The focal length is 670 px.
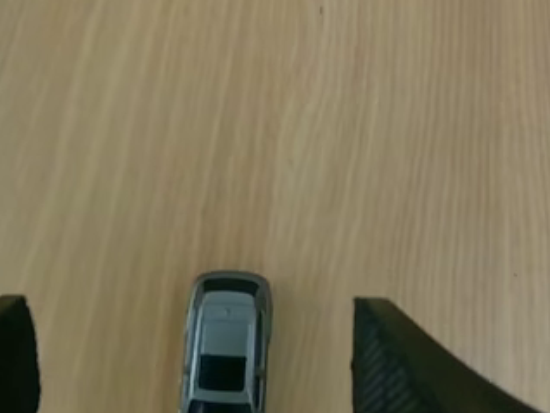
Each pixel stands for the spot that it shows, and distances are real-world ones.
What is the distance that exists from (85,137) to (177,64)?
0.143 feet

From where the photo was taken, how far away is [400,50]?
0.259 m

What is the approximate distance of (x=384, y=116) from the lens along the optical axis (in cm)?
25.1

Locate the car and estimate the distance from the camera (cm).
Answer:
(223, 406), 20.0 cm

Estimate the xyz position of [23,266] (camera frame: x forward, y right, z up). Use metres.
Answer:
(0.226, -0.084, -0.020)

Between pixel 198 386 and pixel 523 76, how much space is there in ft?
0.554

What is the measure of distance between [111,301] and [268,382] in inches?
2.29

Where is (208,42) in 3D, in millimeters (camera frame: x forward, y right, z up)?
(253, -26, 63)

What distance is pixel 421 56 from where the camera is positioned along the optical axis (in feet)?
0.849

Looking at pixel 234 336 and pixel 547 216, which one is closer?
pixel 234 336

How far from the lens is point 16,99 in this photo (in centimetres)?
24.2

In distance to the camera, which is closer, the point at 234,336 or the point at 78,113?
the point at 234,336

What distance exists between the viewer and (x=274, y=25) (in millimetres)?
258

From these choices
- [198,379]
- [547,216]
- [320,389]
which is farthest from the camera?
[547,216]

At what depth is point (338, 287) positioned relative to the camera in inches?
9.17

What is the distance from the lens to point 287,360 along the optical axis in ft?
0.739

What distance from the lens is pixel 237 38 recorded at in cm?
25.5

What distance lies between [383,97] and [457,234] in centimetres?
5.8
